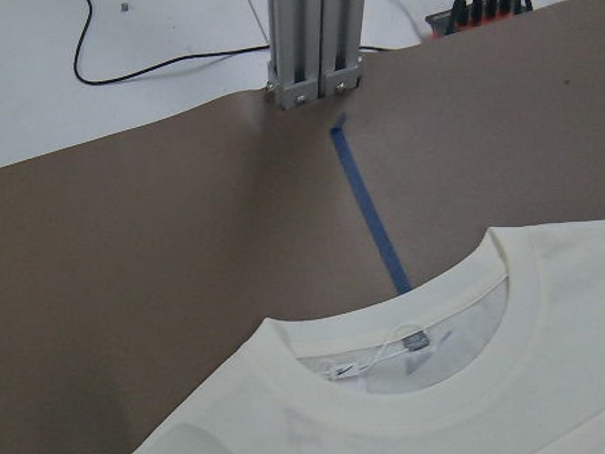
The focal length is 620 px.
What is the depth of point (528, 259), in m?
0.416
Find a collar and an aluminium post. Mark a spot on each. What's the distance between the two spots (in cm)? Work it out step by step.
Collar: at (406, 413), depth: about 37.9 cm
Aluminium post: at (303, 39), depth: about 43.6 cm
Gap in the image plane: about 25.9 cm
Depth gap = 43.6 - 37.9 = 5.7 cm
Straight-line distance = sqrt(gap in the image plane^2 + depth gap^2) = sqrt(25.9^2 + 5.7^2) = 26.5 cm
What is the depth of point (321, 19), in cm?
42.9
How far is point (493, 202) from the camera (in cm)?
44.1
